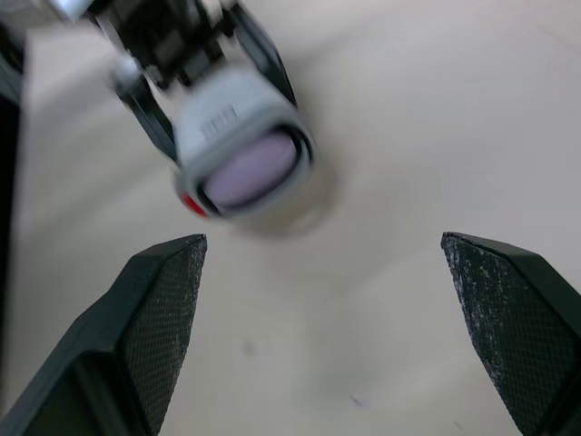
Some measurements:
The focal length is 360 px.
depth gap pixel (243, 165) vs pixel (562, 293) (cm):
10
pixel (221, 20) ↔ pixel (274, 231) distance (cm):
12
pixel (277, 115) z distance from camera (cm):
17
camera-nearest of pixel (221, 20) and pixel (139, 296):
pixel (139, 296)
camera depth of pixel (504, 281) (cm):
7
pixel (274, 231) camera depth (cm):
20
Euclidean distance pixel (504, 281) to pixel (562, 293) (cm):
1
